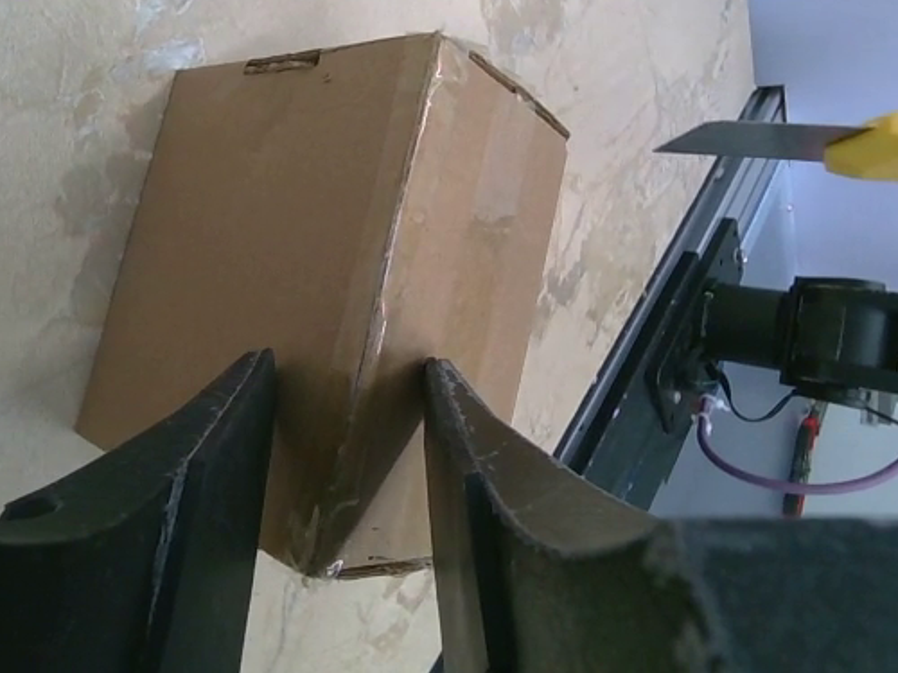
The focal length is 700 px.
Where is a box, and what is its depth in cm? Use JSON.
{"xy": [320, 246], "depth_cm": 14.8}
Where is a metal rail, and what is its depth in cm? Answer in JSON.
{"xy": [661, 354], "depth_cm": 51.9}
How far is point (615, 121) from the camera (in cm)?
44.1
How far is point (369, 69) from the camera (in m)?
0.151
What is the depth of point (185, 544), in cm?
7.6
